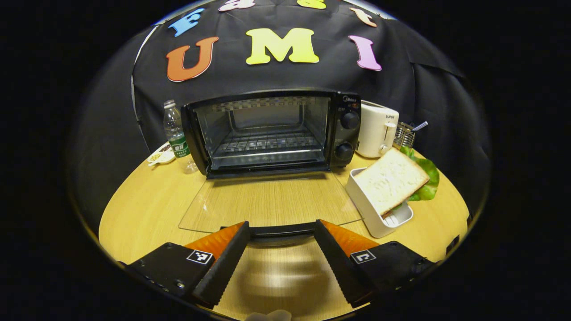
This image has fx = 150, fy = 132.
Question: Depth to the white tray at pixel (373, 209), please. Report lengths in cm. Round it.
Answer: 17

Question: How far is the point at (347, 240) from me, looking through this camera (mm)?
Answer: 95

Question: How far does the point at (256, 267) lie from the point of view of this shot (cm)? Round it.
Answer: 14

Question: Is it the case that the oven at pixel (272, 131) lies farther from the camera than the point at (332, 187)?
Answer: yes

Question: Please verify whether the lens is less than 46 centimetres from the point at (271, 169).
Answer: yes

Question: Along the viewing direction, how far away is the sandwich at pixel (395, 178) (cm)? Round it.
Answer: 18

